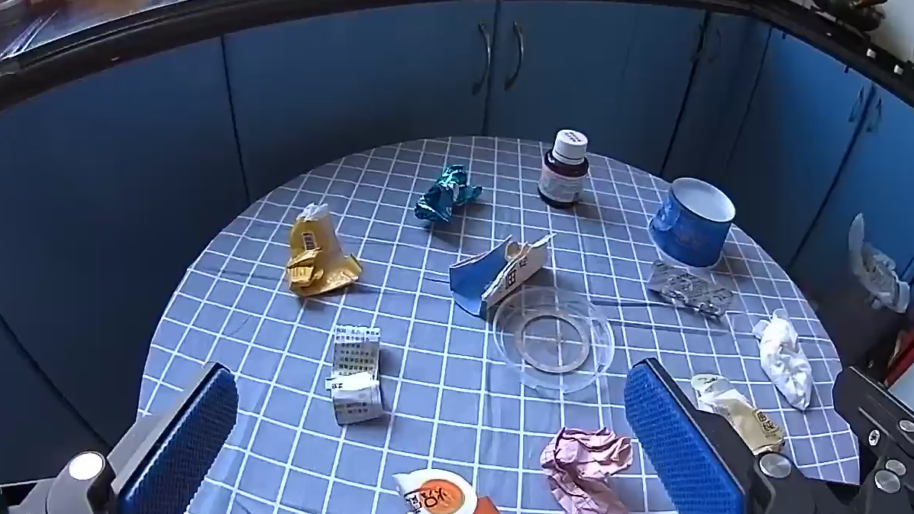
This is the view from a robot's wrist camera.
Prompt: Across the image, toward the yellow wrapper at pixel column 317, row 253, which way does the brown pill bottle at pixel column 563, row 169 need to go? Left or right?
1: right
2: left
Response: 2: left

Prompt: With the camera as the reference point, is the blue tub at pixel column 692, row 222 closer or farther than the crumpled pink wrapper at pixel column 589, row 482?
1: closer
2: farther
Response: 2: farther

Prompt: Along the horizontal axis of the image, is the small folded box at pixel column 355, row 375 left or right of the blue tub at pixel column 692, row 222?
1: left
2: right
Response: 1: left

